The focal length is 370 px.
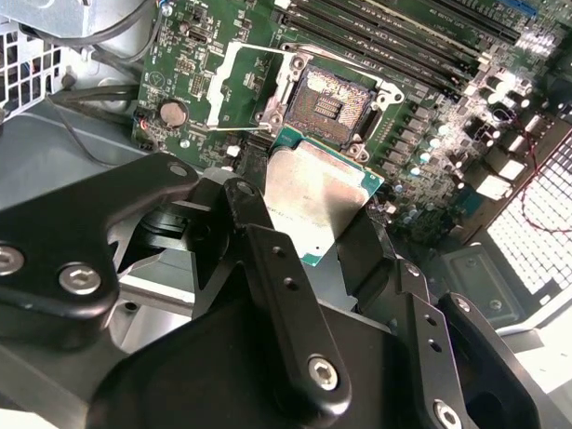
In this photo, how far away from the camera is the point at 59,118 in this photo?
0.964ft

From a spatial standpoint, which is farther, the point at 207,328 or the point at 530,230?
the point at 530,230

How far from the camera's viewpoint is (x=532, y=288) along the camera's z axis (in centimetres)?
25.5

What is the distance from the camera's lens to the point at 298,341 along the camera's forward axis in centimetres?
6.6

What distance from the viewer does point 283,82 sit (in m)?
0.28

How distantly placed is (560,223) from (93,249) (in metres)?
0.29

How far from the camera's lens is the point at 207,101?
0.961ft

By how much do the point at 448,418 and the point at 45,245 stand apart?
0.263 feet

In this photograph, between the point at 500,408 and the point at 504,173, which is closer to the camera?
the point at 500,408

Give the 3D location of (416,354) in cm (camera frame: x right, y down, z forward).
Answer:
(2.8, 3.0, 8.0)

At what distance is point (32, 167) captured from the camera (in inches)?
9.83

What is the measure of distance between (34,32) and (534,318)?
0.36m

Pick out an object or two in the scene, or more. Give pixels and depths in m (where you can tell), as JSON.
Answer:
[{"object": "chip", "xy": [318, 198], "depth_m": 0.148}, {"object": "thin wire lever", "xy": [234, 129]}, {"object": "socket", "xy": [328, 104], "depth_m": 0.290}, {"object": "cover plate", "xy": [219, 87], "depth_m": 0.286}]

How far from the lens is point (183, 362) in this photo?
0.06 meters

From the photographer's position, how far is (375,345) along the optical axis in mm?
85

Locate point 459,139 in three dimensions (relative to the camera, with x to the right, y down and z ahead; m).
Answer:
(0.146, -0.063, 0.307)

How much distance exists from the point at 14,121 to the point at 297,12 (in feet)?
0.74

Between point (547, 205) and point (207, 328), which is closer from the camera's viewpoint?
point (207, 328)
